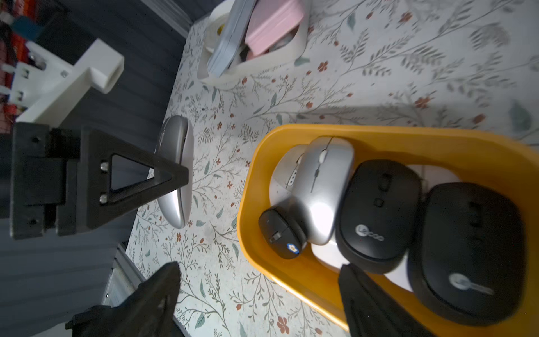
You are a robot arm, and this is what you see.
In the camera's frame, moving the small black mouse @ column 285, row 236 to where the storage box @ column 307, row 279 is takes 2.6 cm to the right, 4.8 cm down and 1.3 cm forward.
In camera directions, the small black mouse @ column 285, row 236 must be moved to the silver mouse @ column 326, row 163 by 4.5 cm to the right, 7.1 cm up and 0.6 cm forward.
